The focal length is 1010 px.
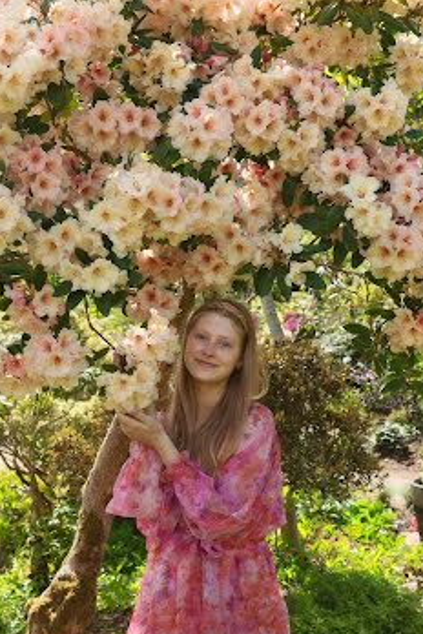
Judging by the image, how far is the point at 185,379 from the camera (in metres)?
3.10

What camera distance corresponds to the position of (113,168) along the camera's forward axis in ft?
9.20

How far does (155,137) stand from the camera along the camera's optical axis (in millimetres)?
2836

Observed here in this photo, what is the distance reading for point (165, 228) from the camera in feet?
8.55

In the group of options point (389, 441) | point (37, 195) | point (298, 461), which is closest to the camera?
point (37, 195)

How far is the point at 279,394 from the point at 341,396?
0.37m

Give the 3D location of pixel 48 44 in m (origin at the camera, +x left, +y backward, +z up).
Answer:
(0.41, -2.57, 0.69)

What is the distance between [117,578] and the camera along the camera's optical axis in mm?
5554

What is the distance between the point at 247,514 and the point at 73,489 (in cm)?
297

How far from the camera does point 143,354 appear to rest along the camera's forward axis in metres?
2.70

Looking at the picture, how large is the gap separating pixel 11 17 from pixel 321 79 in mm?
897

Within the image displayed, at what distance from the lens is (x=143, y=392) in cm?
273

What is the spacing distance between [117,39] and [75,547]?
6.12 feet

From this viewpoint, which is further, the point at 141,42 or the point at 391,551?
the point at 391,551

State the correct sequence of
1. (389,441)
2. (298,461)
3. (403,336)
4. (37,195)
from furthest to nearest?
(389,441) > (298,461) > (403,336) > (37,195)

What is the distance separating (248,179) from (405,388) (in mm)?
990

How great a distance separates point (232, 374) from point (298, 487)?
2379mm

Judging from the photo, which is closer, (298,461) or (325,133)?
(325,133)

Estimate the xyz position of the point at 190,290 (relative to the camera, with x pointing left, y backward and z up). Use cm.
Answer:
(7, -335, 9)

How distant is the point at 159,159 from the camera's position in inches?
108

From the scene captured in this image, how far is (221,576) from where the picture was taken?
3.00m

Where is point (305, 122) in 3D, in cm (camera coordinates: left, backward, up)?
(-26, -285, 54)

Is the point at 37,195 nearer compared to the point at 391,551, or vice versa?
the point at 37,195
